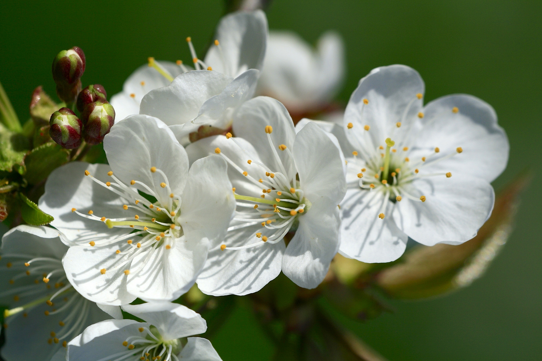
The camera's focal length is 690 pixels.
Is the green pistil at [387, 158] less than 7 inches out from the lens? Return a boolean. true
If you measured straight from the green pistil at [387, 158] to the white flower petal at [445, 209] with a ruler, what would you get? 0.4 inches
What's the length of the vector from the point at [105, 171] to the point at [384, 103]? 1.6 inches
How far away does the white flower petal at [445, 209] sit from the point where this was shot? 3.8 inches
Estimate how far from the lens the point at [260, 265] is. 3.5 inches
What depth does the camera see the point at [105, 171] at? 3.7 inches
What's the distance from my viewpoint to the point at [384, 103]? 4.0 inches
distance camera the point at [270, 130] 3.5 inches
